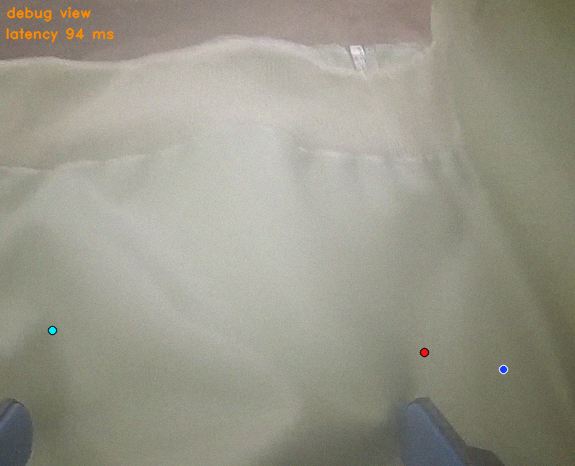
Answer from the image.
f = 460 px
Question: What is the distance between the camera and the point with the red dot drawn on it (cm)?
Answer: Around 12 cm.

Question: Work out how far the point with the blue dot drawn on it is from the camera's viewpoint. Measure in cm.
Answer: It's about 12 cm away.

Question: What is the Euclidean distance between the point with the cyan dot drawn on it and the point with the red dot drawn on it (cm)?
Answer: 10 cm or so.

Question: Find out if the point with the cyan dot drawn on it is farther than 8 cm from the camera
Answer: yes

